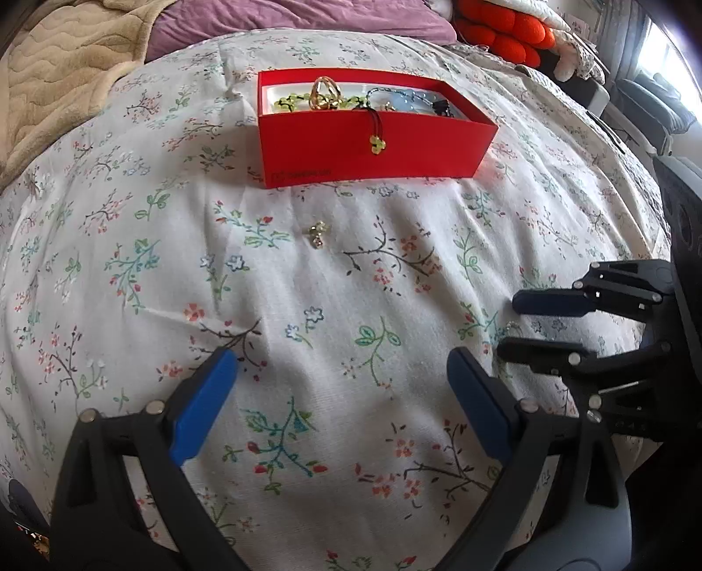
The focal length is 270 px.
Does the point at (391, 209) fall at a range of less than 30 cm from the camera? yes
Give the depth of the point at (421, 268) relative to the camera. Report lengths in centimetres. A rough figure will do. 15
Tell me how far into the scene the point at (242, 266) sits, measured from the camera. Report lengths in centimetres. A rough figure will do. 13
what's the real distance the point at (405, 226) to the point at (263, 342)
Report lengths in centimetres. A rough figure will do. 11
Is the point at (425, 303) set back farther from the camera than the point at (228, 466)? yes
Estimate how far the point at (242, 266) lies from the point at (228, 466) in the physical scene. Report lengths in centimetres. A rough figure will do. 10
